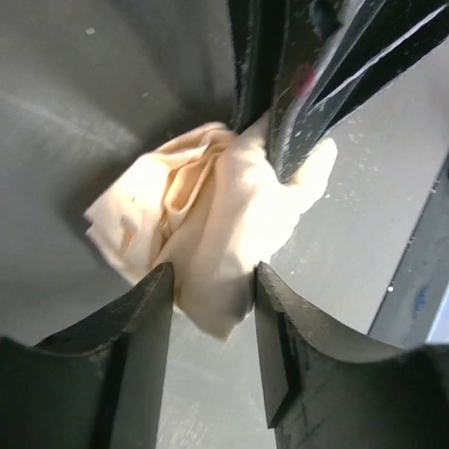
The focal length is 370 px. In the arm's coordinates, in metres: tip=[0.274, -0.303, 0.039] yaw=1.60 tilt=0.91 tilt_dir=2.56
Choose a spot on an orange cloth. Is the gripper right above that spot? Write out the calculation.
Orange cloth: at (200, 205)
Spot straight below the gripper: (211, 272)
Offset right in the picture: about -0.003 m
Offset up in the picture: about 0.027 m
Picture right, in the arm's axes = (cos(yaw), sin(yaw)) = (cos(1.60), sin(1.60)) = (-0.029, 1.000)
Picture up, in the arm's axes = (-sin(yaw), cos(yaw)) = (-1.000, -0.029)
Move = offset right * picture right + offset up * picture up = -0.003 * (-0.029, 1.000) + 0.027 * (-1.000, -0.029) = (-0.027, -0.004) m
Target = tip + move = (0.274, -0.303) + (-0.027, -0.004) = (0.247, -0.307) m
Distance to move = sqrt((-0.027)^2 + (-0.004)^2) = 0.027 m
Lined up (within 0.02 m)? 0.027 >= 0.02, so no
